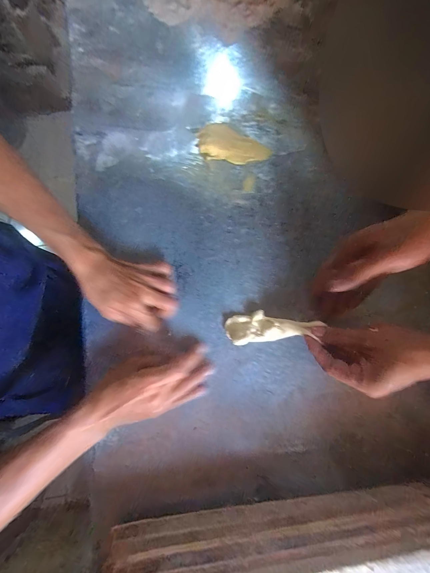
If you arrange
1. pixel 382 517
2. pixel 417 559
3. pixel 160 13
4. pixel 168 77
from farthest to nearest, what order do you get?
pixel 160 13 > pixel 168 77 > pixel 382 517 > pixel 417 559

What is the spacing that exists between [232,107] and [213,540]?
62.0cm

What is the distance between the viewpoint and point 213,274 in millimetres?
375

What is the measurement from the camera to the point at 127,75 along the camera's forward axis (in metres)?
0.464

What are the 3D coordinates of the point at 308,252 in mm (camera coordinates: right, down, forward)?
(145, -53, 382)

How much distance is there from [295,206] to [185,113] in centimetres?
26.0

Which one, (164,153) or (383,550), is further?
(164,153)

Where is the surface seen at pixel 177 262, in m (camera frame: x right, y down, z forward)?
(-0.058, -0.038, 0.379)

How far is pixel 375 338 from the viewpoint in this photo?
284 millimetres

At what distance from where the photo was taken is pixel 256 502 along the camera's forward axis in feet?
1.028

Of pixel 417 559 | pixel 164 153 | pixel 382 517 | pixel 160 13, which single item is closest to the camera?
pixel 417 559

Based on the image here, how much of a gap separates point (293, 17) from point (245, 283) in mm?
543

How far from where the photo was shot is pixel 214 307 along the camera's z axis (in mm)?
365

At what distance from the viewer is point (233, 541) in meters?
0.267

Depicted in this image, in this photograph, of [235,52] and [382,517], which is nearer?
[382,517]

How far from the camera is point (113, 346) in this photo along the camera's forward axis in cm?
35.1

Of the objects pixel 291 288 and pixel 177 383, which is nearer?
pixel 177 383

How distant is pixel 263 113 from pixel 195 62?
171mm

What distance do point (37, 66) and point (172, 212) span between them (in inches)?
77.27

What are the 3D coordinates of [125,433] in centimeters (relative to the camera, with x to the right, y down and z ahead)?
(-12.0, 19.7, 33.0)

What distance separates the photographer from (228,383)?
0.348 meters

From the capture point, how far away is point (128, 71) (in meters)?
0.467

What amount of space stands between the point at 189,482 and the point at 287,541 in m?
0.125
